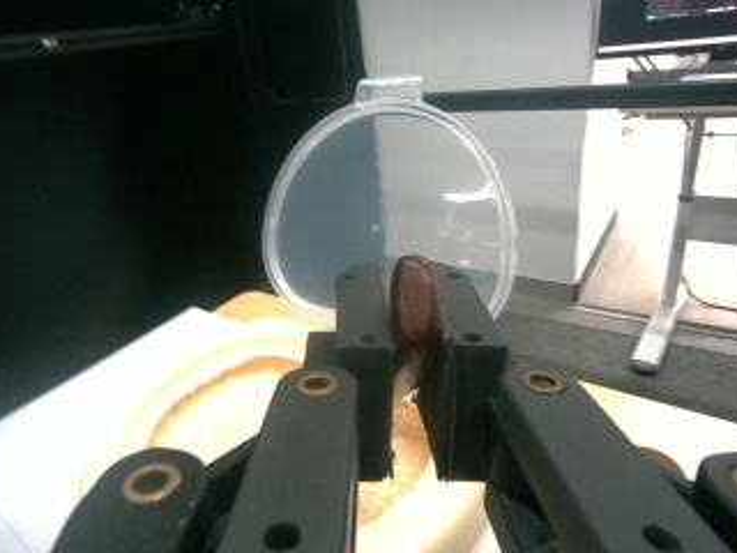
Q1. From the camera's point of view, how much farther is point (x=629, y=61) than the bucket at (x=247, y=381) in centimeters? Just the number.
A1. 110

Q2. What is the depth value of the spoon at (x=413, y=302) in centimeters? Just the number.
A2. 9

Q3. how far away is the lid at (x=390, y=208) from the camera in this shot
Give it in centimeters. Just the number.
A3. 28

